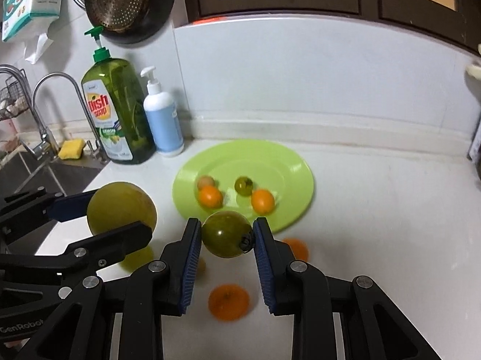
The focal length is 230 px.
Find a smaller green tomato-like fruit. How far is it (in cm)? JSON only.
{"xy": [226, 234], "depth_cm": 11.0}
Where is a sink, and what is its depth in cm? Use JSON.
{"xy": [38, 175], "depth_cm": 53.0}
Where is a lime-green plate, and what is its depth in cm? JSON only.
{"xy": [282, 161], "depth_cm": 38.2}
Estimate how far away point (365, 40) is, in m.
0.297
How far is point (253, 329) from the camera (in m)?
0.186
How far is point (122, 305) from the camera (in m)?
0.061
